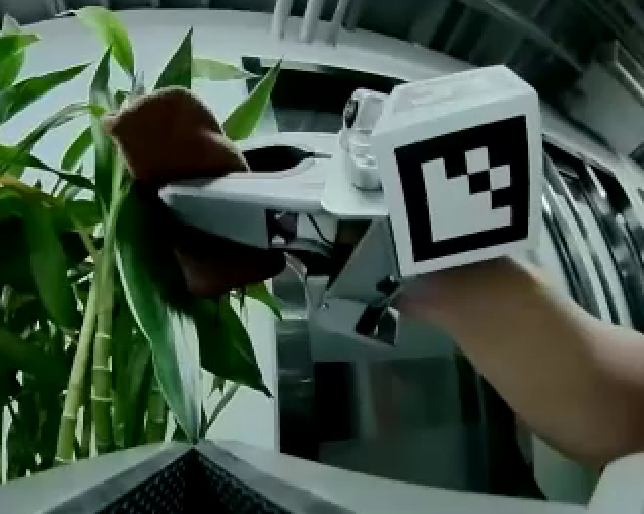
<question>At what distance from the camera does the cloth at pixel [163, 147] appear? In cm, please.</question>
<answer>~14.9 cm.</answer>
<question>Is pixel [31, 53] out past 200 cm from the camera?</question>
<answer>No.</answer>
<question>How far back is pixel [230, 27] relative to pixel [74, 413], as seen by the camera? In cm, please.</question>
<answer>~122.7 cm.</answer>
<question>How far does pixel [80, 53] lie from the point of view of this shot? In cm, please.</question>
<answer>~97.5 cm.</answer>
